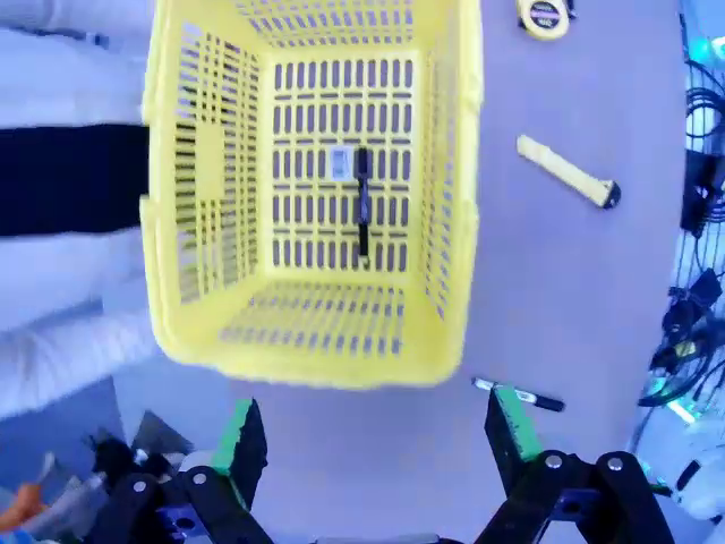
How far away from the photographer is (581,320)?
468 millimetres

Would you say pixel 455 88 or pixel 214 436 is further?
pixel 214 436

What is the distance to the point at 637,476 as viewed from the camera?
0.278 feet

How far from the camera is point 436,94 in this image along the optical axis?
1.142ft

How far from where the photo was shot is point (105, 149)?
359 millimetres

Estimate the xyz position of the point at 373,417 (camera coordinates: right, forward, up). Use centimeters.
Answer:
(1.7, 53.2, -19.2)

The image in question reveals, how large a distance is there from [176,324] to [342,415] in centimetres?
28.5

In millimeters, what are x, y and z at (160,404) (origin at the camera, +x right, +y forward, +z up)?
(-907, 1646, -582)

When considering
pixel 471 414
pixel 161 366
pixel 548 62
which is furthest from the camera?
pixel 161 366

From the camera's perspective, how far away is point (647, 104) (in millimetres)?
395

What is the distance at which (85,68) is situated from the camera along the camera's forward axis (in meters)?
0.33

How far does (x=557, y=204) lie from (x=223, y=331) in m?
0.39

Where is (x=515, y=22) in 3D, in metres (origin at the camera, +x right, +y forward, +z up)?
(0.184, 0.396, 0.300)

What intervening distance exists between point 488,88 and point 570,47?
0.410 feet

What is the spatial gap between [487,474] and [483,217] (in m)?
0.37

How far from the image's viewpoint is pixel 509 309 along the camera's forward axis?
18.78 inches

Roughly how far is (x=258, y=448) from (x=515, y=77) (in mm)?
457

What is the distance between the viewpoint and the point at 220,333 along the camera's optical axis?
36.2 cm

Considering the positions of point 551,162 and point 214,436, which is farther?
point 214,436

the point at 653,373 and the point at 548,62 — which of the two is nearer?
the point at 548,62

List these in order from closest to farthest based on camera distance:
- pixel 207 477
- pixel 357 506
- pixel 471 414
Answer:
pixel 207 477
pixel 471 414
pixel 357 506

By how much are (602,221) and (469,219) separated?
0.897 ft

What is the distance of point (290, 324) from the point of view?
383 millimetres
